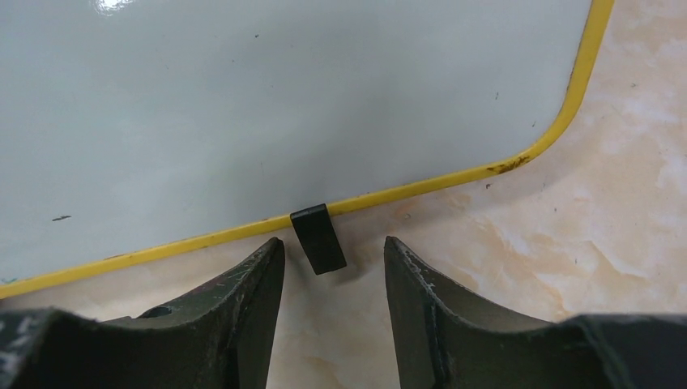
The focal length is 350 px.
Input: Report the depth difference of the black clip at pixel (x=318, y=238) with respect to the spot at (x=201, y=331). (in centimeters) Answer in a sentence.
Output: The depth of the black clip at pixel (x=318, y=238) minus the depth of the spot at (x=201, y=331) comes out to 6.5 cm.
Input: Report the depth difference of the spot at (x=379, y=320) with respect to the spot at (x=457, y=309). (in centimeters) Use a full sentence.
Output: The depth of the spot at (x=379, y=320) minus the depth of the spot at (x=457, y=309) comes out to 6.7 cm.
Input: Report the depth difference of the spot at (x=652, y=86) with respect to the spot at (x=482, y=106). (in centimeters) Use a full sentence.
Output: The depth of the spot at (x=652, y=86) minus the depth of the spot at (x=482, y=106) comes out to 5.2 cm.
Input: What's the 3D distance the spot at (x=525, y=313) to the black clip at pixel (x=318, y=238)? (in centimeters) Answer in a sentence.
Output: The 3D distance between the spot at (x=525, y=313) and the black clip at pixel (x=318, y=238) comes to 9.3 cm.
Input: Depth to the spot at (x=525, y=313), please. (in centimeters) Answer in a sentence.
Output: From the viewpoint of this photo, the spot at (x=525, y=313) is 14.5 cm away.
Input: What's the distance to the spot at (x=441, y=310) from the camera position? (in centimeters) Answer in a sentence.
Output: Judging by eye, the spot at (x=441, y=310) is 7.8 cm from the camera.
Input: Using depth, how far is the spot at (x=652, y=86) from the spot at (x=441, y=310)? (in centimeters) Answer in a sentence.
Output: The real-world distance between the spot at (x=652, y=86) and the spot at (x=441, y=310) is approximately 16.7 cm.
